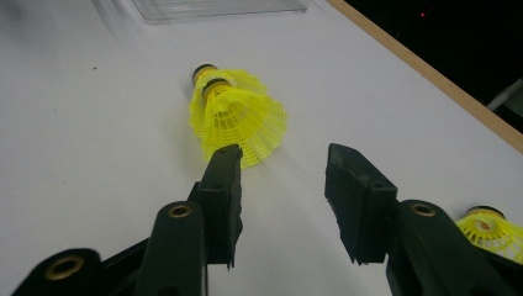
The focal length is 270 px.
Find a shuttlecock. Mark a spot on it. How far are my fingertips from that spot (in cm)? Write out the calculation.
Where the fingertips would meet: pixel (282, 163), depth: about 11.2 cm
Shuttlecock: pixel (238, 117), depth: about 22.0 cm
Ahead = object depth - fingertip depth = 22.0 - 11.2 = 10.8 cm
Right of the fingertips: about -2.7 cm
Down from the fingertips: about -3.1 cm
Total distance = sqrt(ahead^2 + right^2 + down^2) = sqrt(10.8^2 + (-2.7)^2 + (-3.1)^2) = 11.6 cm
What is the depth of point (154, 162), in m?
0.194
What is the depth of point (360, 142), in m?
0.261
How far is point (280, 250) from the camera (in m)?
0.176
